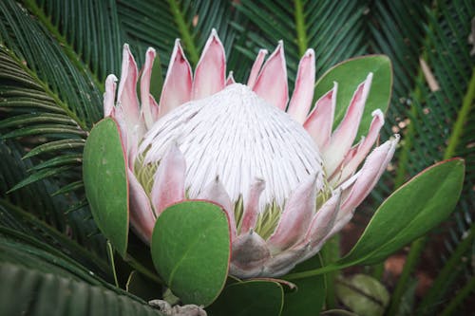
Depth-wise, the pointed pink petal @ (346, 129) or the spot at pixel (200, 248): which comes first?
the spot at pixel (200, 248)
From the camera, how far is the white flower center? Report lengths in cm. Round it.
54 centimetres
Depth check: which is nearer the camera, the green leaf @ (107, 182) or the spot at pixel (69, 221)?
the green leaf @ (107, 182)
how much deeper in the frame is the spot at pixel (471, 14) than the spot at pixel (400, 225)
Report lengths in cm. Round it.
18 centimetres
